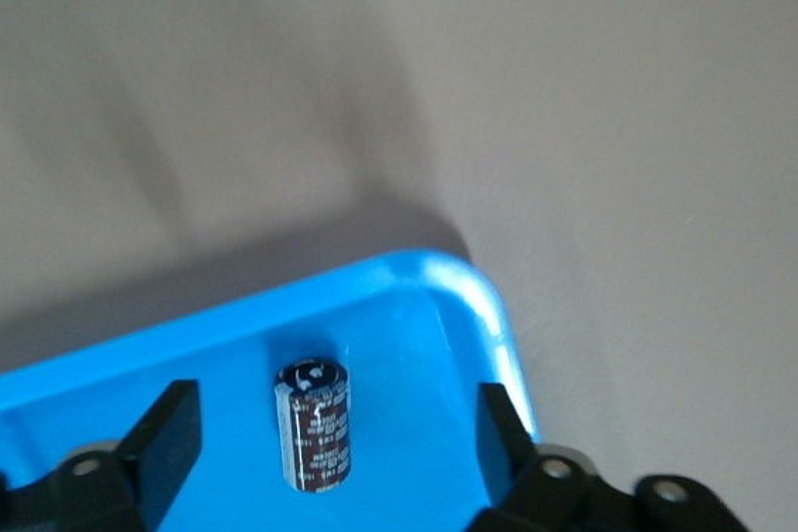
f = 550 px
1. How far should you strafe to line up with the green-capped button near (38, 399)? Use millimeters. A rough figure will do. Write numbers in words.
Not visible
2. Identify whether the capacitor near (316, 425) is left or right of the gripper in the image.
Left
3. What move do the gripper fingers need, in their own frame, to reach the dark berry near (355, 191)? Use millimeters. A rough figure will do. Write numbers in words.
Not in the image
